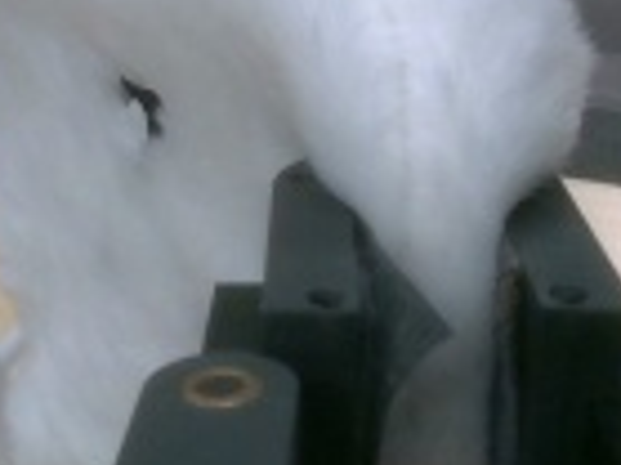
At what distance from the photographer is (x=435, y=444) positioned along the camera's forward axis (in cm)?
9.2

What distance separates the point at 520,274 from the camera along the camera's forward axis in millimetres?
83

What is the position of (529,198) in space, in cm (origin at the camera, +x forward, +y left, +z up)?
(9.5, -2.1, 0.3)

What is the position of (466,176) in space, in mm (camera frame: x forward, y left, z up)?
(88, -14, 5)

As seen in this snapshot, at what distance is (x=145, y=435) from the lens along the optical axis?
0.066 m

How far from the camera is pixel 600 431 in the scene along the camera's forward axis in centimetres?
7.8

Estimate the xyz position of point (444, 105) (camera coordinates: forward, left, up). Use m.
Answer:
(0.087, -0.012, 0.011)

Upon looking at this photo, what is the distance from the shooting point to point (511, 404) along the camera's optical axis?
8.4 centimetres

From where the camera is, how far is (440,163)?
0.087 metres

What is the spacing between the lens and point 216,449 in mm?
65

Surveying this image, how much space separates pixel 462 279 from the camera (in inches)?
3.51

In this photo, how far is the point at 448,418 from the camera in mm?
92
